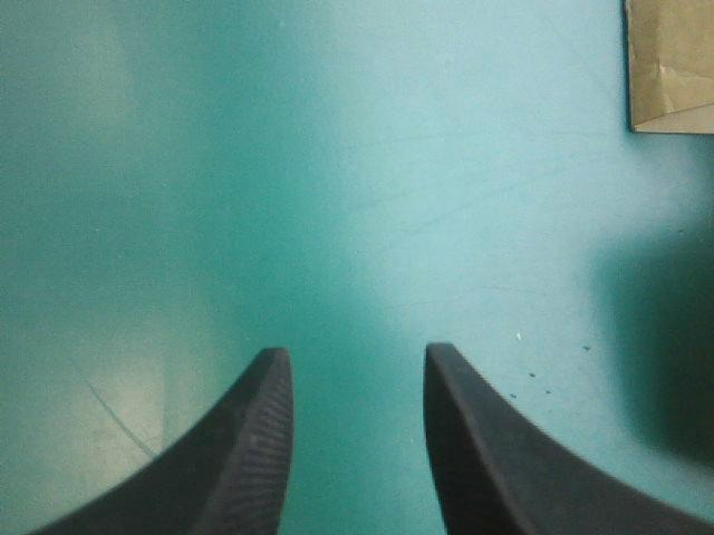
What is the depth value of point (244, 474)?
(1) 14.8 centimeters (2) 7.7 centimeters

2

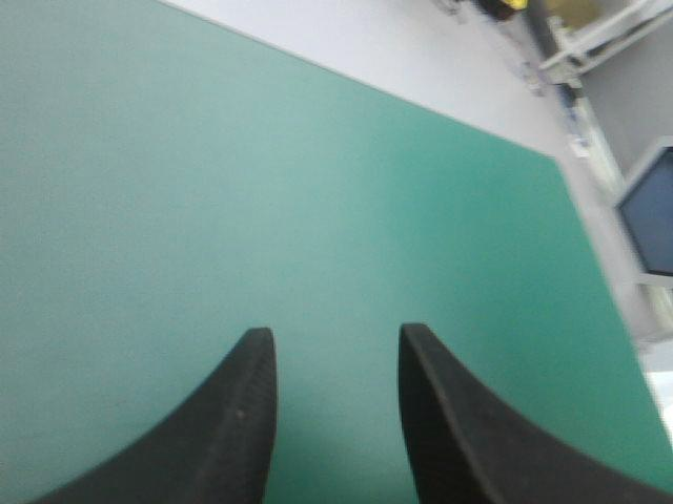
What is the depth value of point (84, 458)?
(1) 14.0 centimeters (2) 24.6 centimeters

2

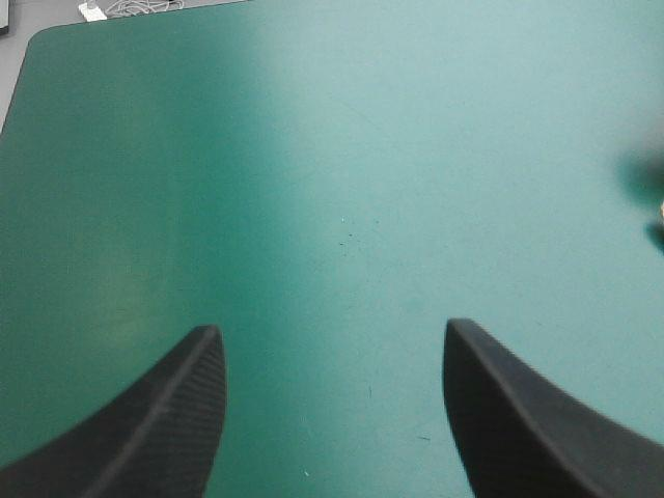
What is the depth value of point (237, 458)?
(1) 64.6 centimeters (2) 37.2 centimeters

2

